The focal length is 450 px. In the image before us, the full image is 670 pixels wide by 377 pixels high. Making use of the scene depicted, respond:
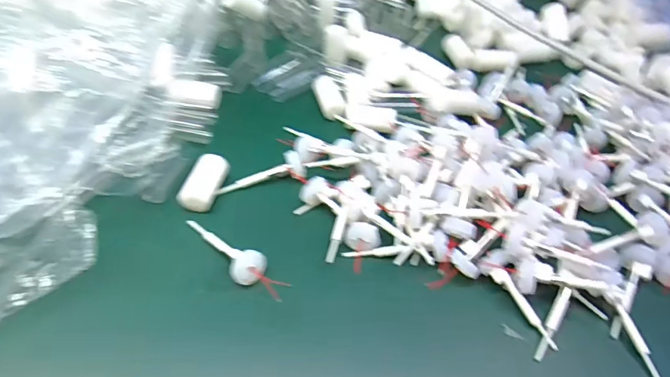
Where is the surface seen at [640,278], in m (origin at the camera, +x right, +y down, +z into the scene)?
(0.194, 0.057, 0.286)

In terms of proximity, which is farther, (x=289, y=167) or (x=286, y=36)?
(x=286, y=36)

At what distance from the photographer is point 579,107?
39.4 cm

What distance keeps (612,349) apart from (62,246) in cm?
33.1

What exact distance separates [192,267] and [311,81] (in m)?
0.210

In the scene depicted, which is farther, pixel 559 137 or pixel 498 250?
pixel 559 137

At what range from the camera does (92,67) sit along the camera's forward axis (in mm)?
276

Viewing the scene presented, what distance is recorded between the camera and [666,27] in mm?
459

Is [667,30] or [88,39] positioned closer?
[88,39]

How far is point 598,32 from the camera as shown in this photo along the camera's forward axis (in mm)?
491

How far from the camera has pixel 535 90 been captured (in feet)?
1.353

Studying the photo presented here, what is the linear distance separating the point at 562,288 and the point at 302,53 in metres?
0.314

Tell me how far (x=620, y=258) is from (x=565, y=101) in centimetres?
16.3

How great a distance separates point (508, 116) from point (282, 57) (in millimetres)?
219

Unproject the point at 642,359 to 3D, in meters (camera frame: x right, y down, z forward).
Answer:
(0.175, 0.097, 0.258)

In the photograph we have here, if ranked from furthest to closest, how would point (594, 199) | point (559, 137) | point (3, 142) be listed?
point (559, 137) > point (594, 199) > point (3, 142)

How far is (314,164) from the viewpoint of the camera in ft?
1.103

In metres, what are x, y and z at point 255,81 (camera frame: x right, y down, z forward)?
(-0.075, -0.100, 0.422)

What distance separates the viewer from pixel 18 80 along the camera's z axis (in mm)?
265

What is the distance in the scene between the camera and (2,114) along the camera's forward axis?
0.868ft

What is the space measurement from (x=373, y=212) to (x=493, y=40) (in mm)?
290

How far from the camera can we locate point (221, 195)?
32.9 centimetres

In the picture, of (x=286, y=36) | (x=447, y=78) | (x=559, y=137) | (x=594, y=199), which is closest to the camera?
(x=594, y=199)
